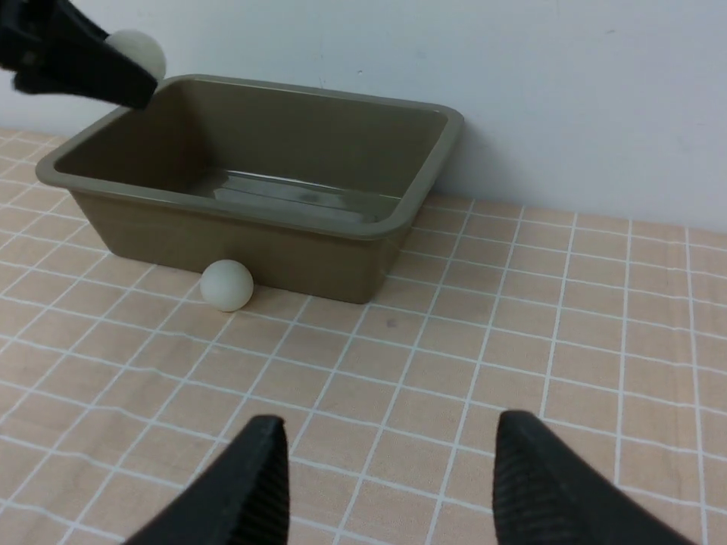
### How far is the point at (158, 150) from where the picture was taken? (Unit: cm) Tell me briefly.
The distance from the camera to the point at (158, 150) is 66.6 centimetres.

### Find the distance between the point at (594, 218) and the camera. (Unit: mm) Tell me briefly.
The depth of the point at (594, 218) is 650 millimetres.

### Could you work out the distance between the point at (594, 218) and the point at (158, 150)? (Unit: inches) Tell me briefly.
Going straight from the point at (594, 218) to the point at (158, 150) covers 16.6 inches.

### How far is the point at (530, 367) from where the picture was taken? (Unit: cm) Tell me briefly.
The distance between the lens and the point at (530, 367) is 48.6 centimetres.

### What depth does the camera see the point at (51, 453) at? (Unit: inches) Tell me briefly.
From the lens, the point at (51, 453) is about 16.9 inches away.

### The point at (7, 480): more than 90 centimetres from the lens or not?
No.

